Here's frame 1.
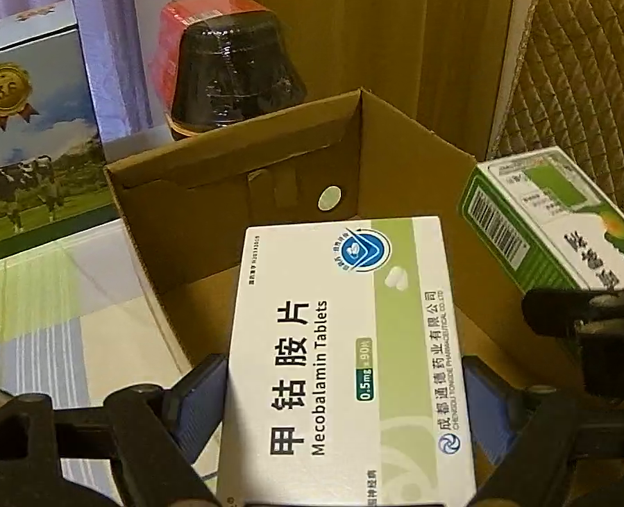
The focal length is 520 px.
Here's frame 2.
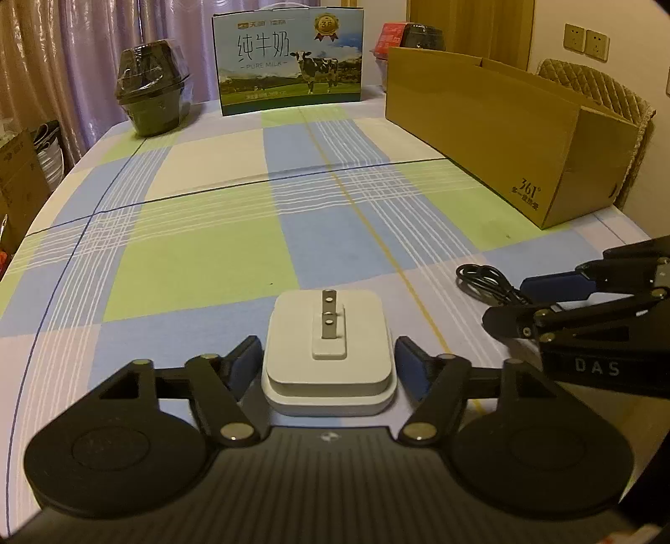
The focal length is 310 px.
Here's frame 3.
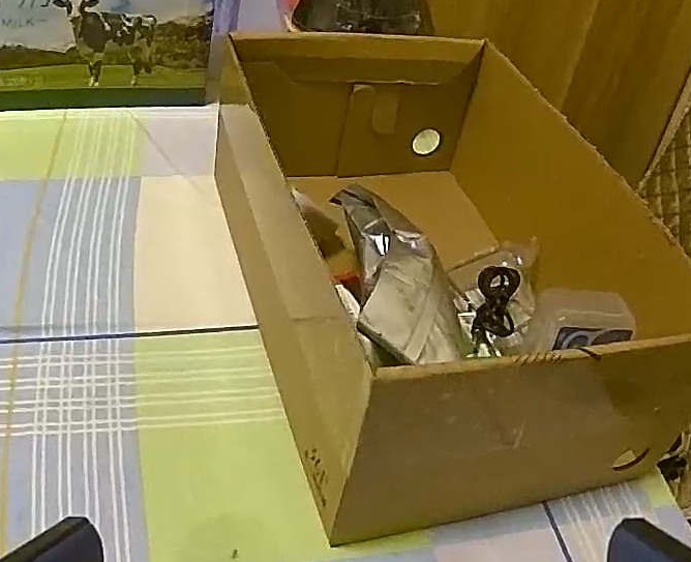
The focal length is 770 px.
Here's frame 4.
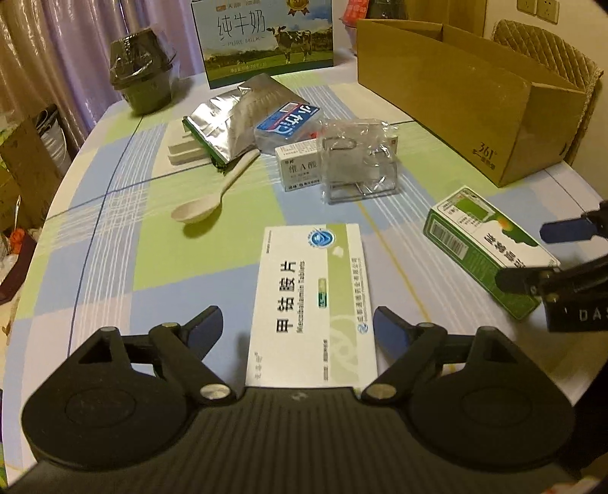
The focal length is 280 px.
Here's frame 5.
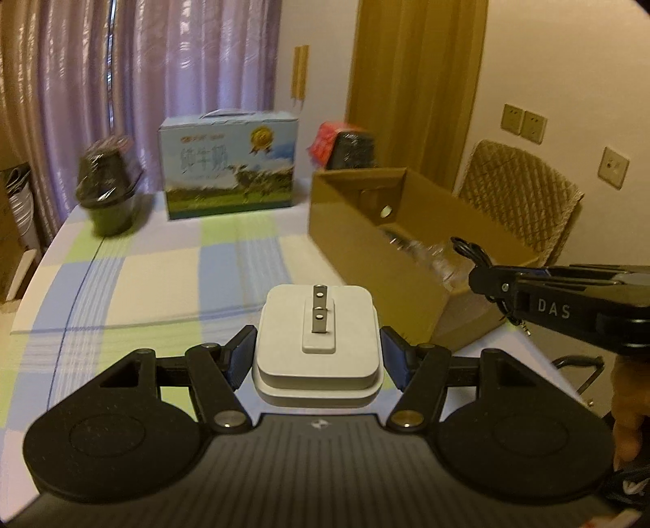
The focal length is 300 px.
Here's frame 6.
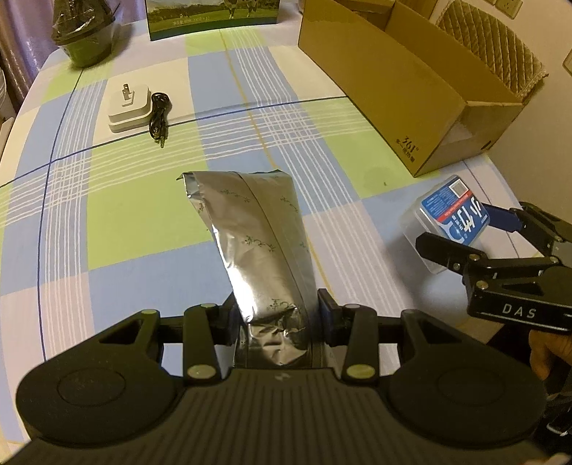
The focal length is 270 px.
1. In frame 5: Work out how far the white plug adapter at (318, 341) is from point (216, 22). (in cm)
155.9 centimetres
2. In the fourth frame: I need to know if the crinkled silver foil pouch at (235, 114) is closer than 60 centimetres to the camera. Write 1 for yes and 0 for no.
1
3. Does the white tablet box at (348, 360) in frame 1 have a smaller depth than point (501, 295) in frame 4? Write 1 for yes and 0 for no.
1
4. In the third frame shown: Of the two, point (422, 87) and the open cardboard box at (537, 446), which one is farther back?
point (422, 87)
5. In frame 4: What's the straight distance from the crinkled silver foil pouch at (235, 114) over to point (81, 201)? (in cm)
25.2 centimetres
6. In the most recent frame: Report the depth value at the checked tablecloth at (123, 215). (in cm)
24.4 centimetres
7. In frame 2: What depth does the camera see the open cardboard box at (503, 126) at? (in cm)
26.1 centimetres
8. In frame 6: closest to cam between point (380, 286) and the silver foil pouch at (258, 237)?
the silver foil pouch at (258, 237)
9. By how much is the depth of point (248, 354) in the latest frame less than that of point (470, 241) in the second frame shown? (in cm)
13.4 centimetres
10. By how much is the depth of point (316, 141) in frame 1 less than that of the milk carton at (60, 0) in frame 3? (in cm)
19.2 centimetres
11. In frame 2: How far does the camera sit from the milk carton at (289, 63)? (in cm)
47.8 centimetres
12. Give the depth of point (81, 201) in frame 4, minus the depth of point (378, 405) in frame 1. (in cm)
17.6 centimetres
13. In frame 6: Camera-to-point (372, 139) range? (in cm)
33.9 centimetres
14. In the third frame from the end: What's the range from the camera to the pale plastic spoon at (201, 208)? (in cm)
27.2 centimetres
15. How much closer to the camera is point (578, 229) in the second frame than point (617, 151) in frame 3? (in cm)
84.4 centimetres
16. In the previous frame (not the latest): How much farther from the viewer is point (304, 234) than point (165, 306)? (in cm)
19.2 centimetres
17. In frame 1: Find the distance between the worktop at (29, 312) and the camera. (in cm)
40.1 centimetres
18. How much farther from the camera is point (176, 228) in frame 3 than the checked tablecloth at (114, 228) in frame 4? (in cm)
29.2 centimetres
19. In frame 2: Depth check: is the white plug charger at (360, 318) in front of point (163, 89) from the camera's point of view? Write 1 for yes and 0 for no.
1
